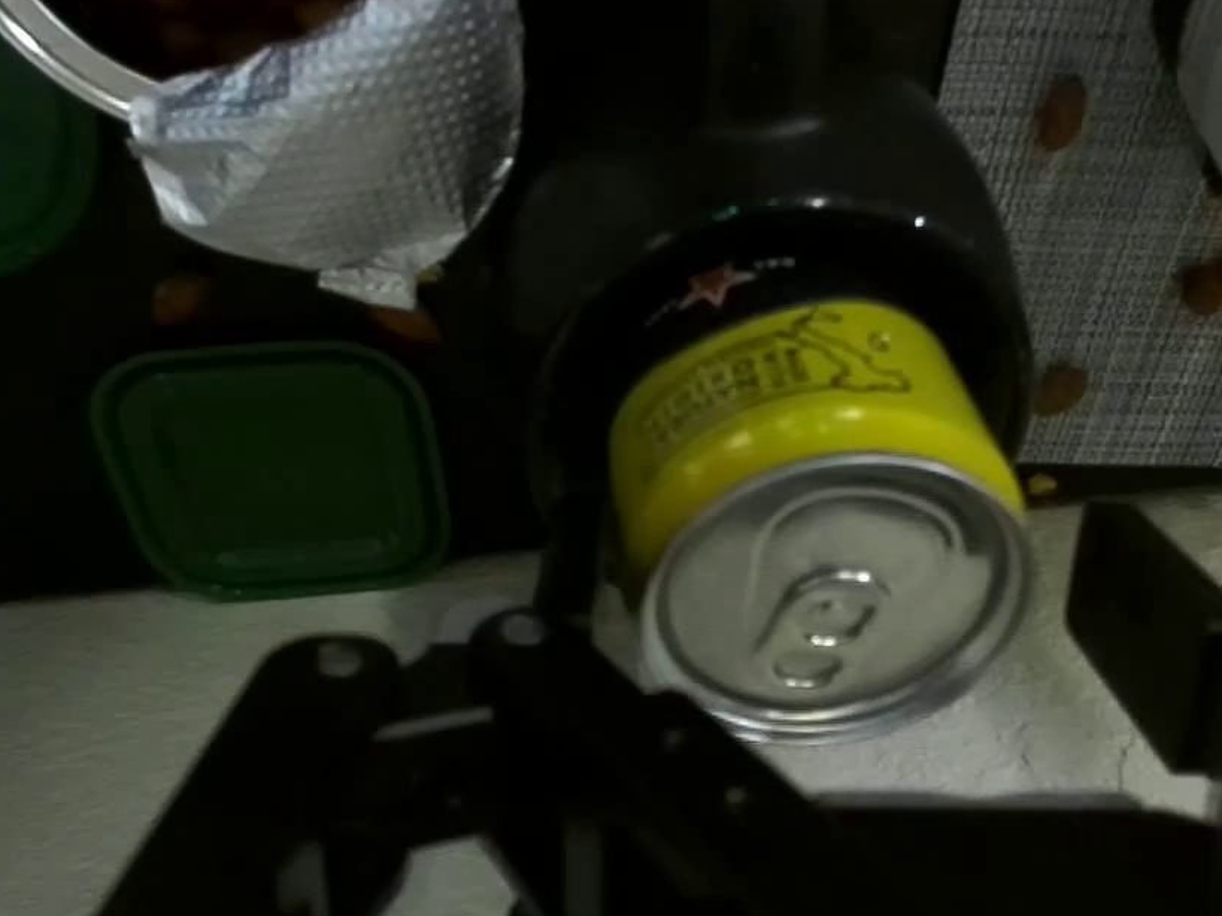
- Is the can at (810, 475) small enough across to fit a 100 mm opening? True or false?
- True.
